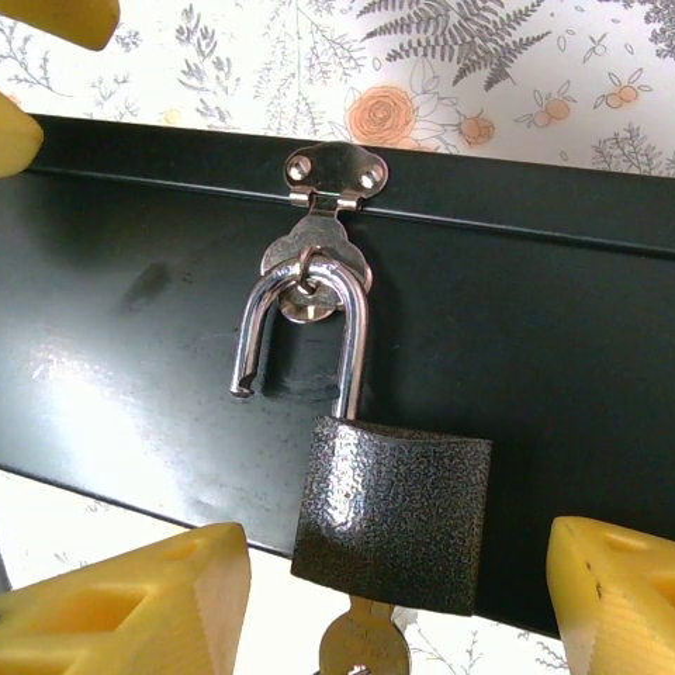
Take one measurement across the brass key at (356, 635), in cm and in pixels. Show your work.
Actual size ≈ 1.3 cm
Opposite edges: (322, 635), (404, 635)
Apparent size = 404 - 322 = 82 px
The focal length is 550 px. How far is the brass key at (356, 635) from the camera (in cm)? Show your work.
Distance = focal length × actual size / apparent size = 550 × 1.3 / 82 = 8.7 cm
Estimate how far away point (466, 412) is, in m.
0.103
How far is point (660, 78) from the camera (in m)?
0.290
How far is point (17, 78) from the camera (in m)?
0.388
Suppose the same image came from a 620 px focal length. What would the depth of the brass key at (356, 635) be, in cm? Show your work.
Distance = focal length × actual size / apparent size = 620 × 1.3 / 82 = 9.8 cm
